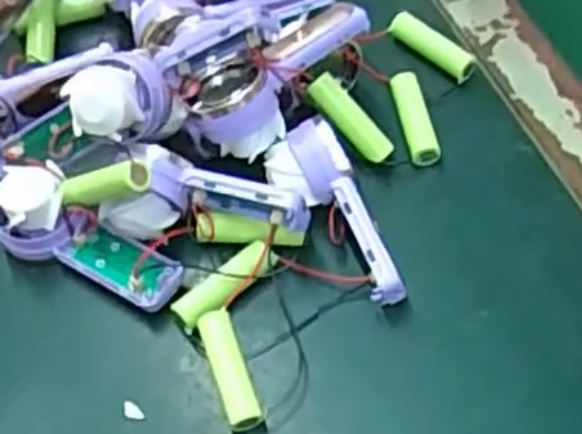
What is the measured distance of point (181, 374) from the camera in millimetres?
382

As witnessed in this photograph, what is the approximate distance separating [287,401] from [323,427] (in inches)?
0.75

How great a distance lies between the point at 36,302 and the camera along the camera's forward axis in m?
0.42

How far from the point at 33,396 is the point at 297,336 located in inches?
4.43

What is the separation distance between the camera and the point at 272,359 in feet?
1.27

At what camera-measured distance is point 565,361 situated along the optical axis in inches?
14.51

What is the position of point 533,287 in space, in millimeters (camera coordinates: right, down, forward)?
(108, 31, 394)

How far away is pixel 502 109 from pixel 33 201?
0.753 ft

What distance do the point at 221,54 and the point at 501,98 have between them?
0.468 feet

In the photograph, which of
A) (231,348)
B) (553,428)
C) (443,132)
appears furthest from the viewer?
(443,132)

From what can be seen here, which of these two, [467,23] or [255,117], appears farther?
[467,23]

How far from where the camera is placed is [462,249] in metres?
0.41

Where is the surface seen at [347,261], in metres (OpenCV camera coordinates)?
(0.026, 0.020, 0.409)

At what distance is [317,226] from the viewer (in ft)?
1.39

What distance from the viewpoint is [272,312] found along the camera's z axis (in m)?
0.40

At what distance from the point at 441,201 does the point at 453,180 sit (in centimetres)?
1.5

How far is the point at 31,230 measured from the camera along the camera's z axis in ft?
1.34

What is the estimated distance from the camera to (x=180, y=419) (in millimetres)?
373

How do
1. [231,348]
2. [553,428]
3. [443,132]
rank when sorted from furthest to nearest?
[443,132] → [231,348] → [553,428]

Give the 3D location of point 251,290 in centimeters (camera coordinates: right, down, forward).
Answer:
(-1.8, 3.3, 41.1)

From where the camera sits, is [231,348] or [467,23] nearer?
[231,348]

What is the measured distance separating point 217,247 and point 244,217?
20mm
